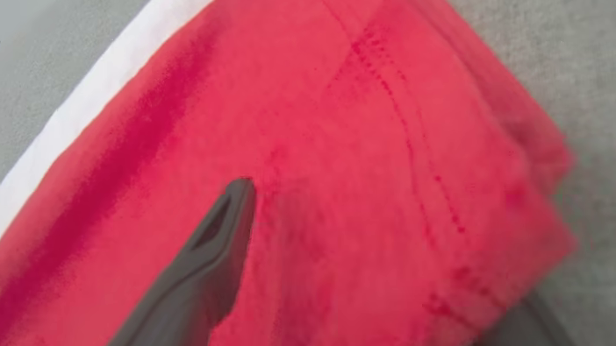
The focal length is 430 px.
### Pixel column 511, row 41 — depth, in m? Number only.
0.103

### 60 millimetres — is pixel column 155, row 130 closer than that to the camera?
No

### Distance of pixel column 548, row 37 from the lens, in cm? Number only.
9.7

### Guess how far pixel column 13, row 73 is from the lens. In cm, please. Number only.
37.4

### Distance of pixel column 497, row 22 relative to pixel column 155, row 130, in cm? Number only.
11.4

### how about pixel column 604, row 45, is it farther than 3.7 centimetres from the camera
Yes

